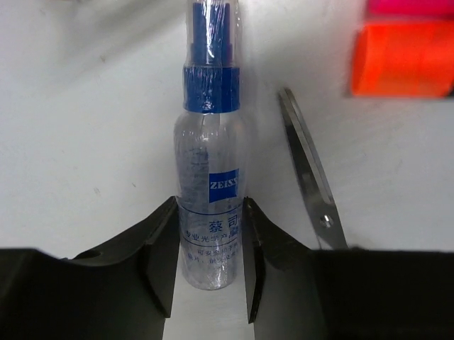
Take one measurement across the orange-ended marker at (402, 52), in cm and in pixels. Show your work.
Actual size ≈ 2.5 cm
Endpoints: (402, 23), (402, 95)
Apparent size = 95 - 23 = 72 px
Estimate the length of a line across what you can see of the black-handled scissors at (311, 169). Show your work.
Actual size ≈ 1.3 cm
Endpoints: (296, 174), (322, 166)
Apparent size = √((322 - 296)² + (174 - 166)²) = 27 px
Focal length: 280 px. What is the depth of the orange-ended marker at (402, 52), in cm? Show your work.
Depth = focal length · actual size / apparent size = 280 · 2.5 / 72 = 9.7 cm
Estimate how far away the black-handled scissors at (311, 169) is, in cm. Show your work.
Depth = focal length · actual size / apparent size = 280 · 1.3 / 27 = 13.5 cm
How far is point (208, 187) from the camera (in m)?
0.117
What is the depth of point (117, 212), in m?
0.168
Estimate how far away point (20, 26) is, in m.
0.126
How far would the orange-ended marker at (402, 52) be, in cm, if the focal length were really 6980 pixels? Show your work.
Depth = focal length · actual size / apparent size = 6980 · 2.5 / 72 = 242.4 cm
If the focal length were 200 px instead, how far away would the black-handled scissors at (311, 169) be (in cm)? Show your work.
Depth = focal length · actual size / apparent size = 200 · 1.3 / 27 = 9.6 cm
